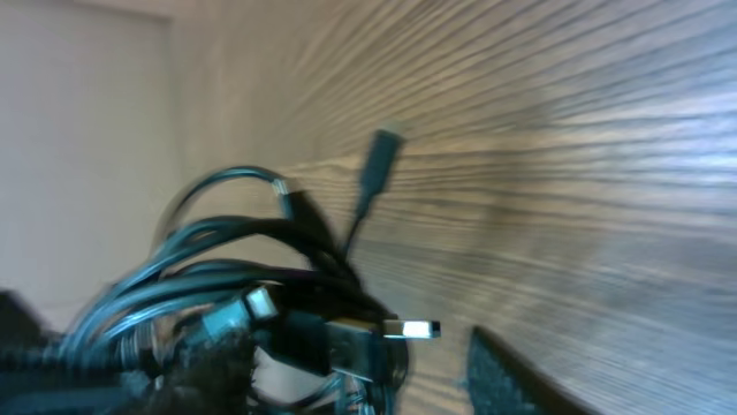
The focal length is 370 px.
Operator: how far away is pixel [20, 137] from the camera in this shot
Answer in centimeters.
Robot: 73.5
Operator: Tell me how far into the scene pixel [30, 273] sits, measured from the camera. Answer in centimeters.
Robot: 75.1
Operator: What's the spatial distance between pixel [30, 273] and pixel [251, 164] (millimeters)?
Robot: 601
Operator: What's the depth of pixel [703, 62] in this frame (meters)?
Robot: 0.137
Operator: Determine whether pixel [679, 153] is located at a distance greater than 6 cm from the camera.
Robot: yes
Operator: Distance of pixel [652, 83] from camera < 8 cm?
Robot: no
